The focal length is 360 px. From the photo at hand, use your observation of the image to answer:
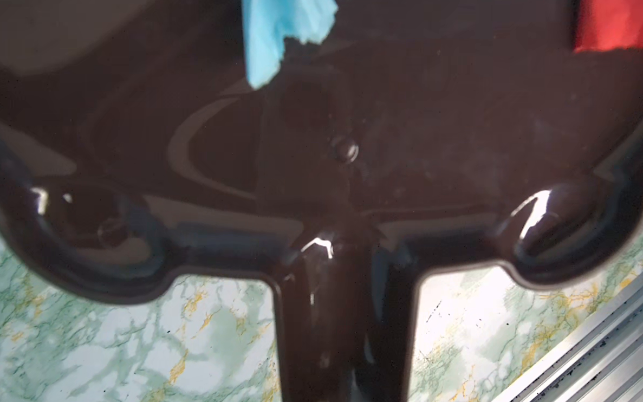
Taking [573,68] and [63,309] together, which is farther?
[63,309]

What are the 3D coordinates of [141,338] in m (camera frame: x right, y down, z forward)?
(-0.186, 0.135, 0.386)

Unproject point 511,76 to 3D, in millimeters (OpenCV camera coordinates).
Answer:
(35, -21, 66)

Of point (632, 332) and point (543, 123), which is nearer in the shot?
point (543, 123)

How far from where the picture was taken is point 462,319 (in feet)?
1.300

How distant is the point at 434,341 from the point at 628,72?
1.240ft

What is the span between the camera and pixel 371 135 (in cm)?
6.9

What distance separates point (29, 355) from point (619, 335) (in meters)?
0.650

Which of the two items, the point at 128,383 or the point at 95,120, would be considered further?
the point at 128,383

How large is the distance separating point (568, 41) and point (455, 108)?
0.022m

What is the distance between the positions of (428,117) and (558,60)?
0.025 m

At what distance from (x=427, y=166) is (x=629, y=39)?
39mm

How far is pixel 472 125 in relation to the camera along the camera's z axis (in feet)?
0.225

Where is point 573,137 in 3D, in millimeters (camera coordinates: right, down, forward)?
(50, -12, 69)

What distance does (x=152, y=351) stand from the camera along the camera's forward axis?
0.386 meters

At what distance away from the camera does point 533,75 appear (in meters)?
0.065

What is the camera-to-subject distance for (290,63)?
6.5 centimetres

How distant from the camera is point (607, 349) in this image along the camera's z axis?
15.86 inches

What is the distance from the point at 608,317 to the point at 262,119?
19.87 inches

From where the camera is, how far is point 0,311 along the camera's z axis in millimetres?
383

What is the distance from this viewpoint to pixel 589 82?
6.6 cm
